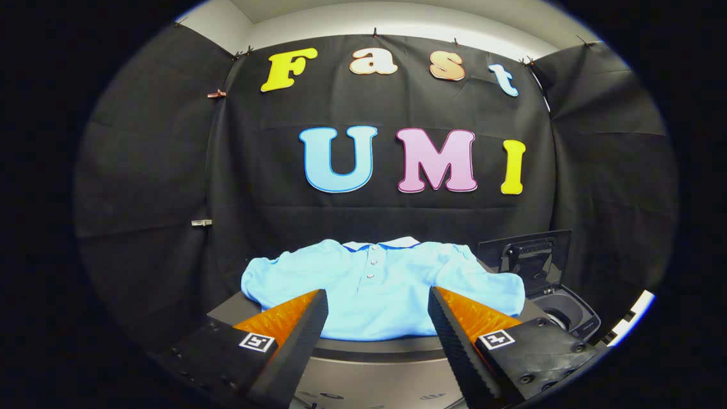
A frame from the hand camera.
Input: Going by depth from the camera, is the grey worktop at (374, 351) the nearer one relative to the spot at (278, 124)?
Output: yes
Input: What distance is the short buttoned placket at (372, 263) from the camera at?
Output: roughly 32.4 cm
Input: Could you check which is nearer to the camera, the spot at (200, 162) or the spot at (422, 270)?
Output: the spot at (422, 270)
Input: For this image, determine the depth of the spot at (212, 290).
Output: roughly 82.5 cm
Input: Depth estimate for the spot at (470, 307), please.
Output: roughly 10.1 cm
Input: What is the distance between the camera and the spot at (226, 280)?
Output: roughly 86.0 cm
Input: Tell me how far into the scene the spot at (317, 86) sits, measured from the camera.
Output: roughly 80.9 cm
